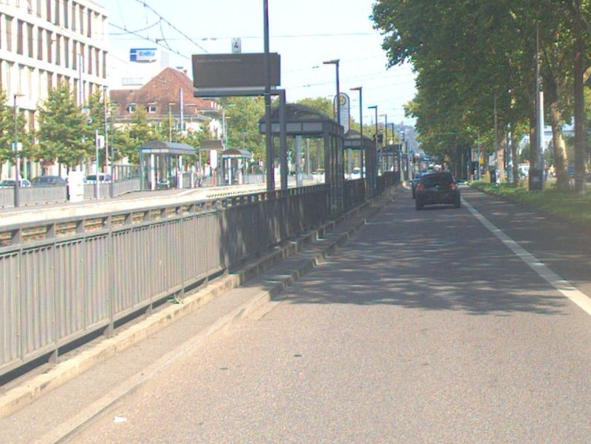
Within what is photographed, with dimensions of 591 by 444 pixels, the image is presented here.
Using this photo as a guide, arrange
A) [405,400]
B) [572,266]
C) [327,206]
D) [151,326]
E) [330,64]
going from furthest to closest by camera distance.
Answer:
1. [330,64]
2. [327,206]
3. [572,266]
4. [151,326]
5. [405,400]

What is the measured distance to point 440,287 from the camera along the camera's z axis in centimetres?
1603

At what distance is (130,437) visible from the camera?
7.23 m

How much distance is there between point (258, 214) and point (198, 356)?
8139mm

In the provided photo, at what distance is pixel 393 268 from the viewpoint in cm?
1968

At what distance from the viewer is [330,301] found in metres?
14.9

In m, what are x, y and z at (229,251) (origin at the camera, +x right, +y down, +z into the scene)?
(-0.83, 0.36, 15.60)

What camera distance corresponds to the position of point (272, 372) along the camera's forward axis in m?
9.36

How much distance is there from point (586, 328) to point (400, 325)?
1879mm

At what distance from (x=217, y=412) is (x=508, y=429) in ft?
6.39

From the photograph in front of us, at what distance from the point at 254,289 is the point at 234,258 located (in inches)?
31.3

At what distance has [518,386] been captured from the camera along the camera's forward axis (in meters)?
8.58

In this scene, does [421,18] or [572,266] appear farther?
[421,18]

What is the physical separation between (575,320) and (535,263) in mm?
7183

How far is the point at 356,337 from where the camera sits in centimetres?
1118

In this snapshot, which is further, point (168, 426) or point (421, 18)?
point (421, 18)

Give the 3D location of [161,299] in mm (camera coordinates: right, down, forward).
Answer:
(-1268, 704, 11780)

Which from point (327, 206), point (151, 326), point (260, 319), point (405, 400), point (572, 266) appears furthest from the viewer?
point (327, 206)

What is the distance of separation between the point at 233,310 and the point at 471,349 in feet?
11.8

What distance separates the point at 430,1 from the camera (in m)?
43.2

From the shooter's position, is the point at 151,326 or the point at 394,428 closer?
the point at 394,428

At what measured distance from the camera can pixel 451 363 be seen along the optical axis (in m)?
9.58

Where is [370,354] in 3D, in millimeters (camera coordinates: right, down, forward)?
(637, 1078, 10232)
